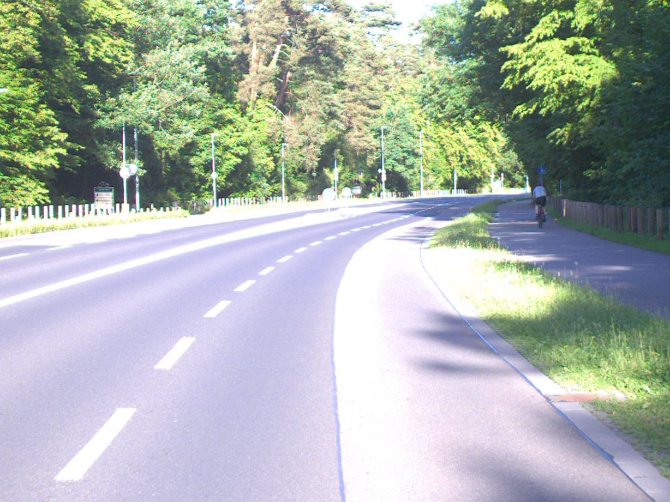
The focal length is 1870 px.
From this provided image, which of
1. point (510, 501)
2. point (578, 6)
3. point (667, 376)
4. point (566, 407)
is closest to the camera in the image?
point (510, 501)

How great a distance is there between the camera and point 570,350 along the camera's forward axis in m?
17.4

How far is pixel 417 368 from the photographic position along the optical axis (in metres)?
16.0

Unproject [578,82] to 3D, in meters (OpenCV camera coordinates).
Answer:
(9.15, -6.27, 70.06)

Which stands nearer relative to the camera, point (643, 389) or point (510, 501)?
point (510, 501)

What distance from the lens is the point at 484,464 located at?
1071cm

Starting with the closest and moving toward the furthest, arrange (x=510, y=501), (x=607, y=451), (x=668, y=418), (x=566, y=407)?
1. (x=510, y=501)
2. (x=607, y=451)
3. (x=668, y=418)
4. (x=566, y=407)

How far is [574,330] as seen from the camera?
1917 cm

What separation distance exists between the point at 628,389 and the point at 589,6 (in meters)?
64.3

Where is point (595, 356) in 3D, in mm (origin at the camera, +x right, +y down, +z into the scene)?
(2312, 932, 16607)

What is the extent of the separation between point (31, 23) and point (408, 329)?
61880 millimetres

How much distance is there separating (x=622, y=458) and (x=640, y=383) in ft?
12.2

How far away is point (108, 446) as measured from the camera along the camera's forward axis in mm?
11064

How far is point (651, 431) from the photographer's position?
38.8ft

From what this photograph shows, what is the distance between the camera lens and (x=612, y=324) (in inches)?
777

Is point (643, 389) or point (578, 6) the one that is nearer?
point (643, 389)

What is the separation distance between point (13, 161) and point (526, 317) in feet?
168

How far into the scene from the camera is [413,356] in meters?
17.3

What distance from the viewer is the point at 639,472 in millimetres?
10463

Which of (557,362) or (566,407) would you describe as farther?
(557,362)

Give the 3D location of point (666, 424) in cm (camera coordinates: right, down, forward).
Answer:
(217, 113, 1225)

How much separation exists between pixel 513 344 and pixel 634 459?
7.98m

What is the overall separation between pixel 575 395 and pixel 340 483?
4694mm
